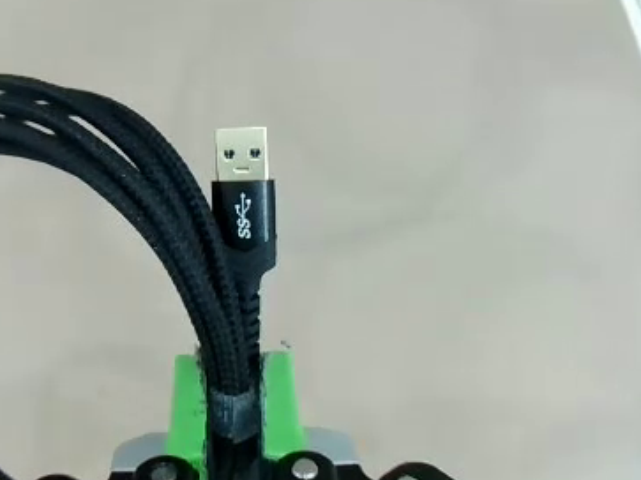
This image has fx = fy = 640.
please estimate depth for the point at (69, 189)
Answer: 327 millimeters
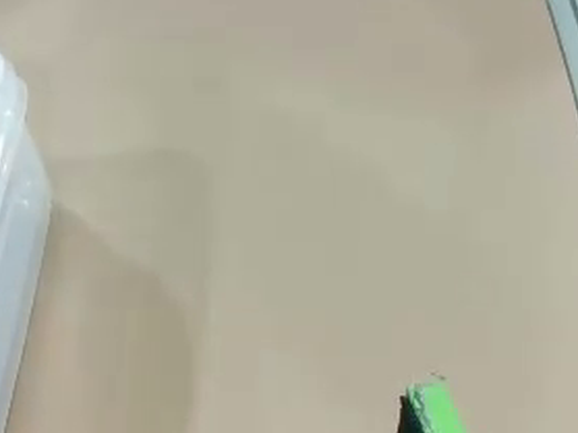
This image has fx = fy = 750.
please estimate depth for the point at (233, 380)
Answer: 401 millimeters
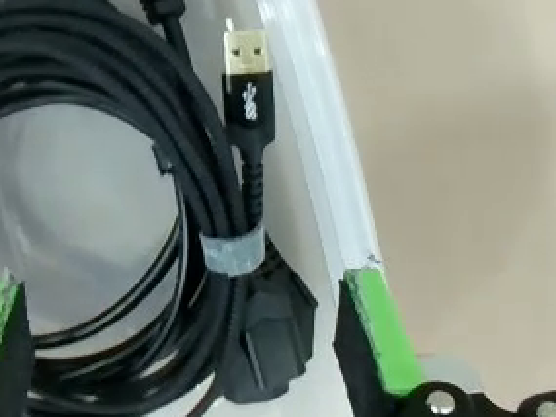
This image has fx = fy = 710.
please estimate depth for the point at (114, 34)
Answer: 203 millimeters
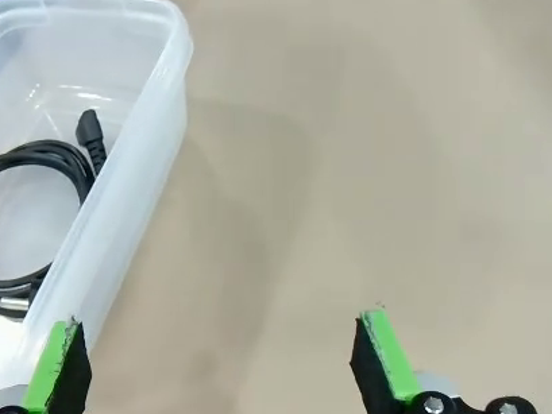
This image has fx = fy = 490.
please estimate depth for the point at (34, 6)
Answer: 353 millimeters
